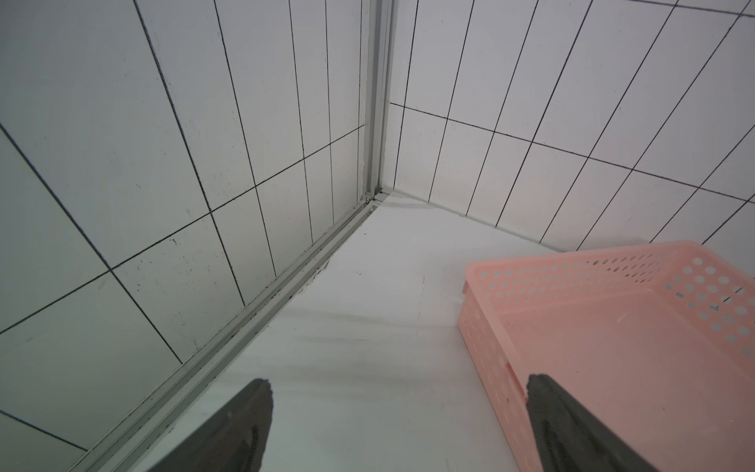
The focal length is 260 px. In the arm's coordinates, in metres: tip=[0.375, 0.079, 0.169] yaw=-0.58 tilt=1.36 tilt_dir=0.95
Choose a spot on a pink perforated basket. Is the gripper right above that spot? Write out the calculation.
Pink perforated basket: at (490, 347)
Going straight down, the gripper lands: below the picture
Offset right in the picture ≈ 0.115 m
Offset up in the picture ≈ 0.081 m
Picture right, in the arm's axes = (cos(yaw), sin(yaw)) = (cos(-0.58), sin(-0.58)) = (0.836, -0.548)
Picture up, in the arm's axes = (-sin(yaw), cos(yaw)) = (0.548, 0.836)
Move = offset right · picture right + offset up · picture up = 0.115 · (0.836, -0.548) + 0.081 · (0.548, 0.836) = (0.141, 0.005) m
New position = tip + move = (0.375, 0.079) + (0.141, 0.005) = (0.516, 0.084) m
Length of the move = √(0.141² + 0.005²) = 0.141 m
Lined up (within 0.02 m)? 0.141 ≥ 0.02, so no
